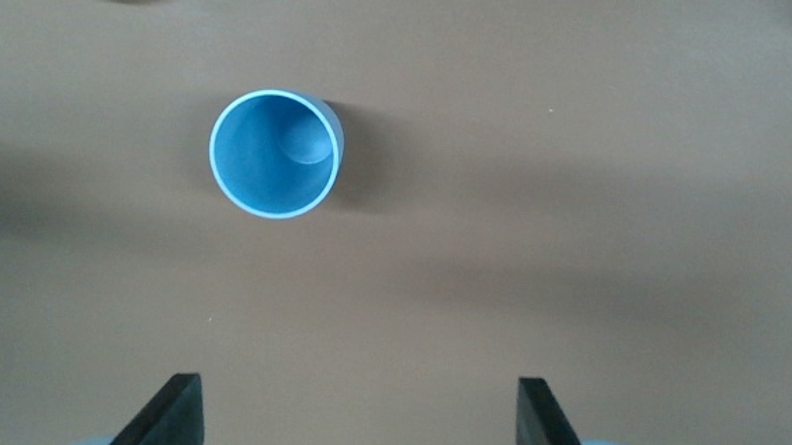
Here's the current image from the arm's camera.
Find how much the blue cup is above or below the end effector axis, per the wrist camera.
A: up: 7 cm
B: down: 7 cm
A
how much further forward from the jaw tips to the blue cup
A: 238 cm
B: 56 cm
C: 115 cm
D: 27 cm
D
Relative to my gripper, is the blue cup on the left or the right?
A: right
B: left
B
